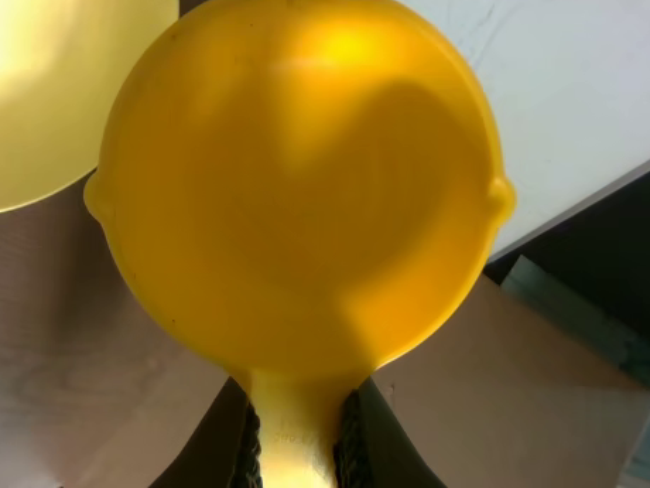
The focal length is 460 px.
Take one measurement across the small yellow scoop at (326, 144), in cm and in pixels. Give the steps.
Actual span ≈ 7.1 cm
Edge pixels: (183, 343), (419, 16)
Span in the image = √((419 − 183)² + (343 − 16)²) = 403 px
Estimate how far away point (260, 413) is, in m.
0.079
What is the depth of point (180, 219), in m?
0.093
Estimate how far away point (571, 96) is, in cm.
46.0
